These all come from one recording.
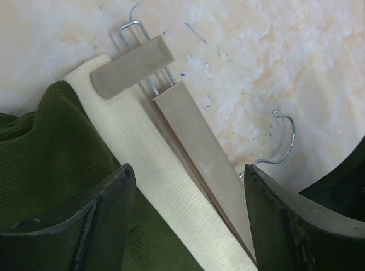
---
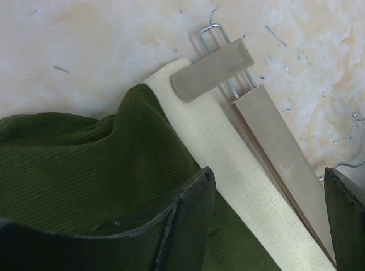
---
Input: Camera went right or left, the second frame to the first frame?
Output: right
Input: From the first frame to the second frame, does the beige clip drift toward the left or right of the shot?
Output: right
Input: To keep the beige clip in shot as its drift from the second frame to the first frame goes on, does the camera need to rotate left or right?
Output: left
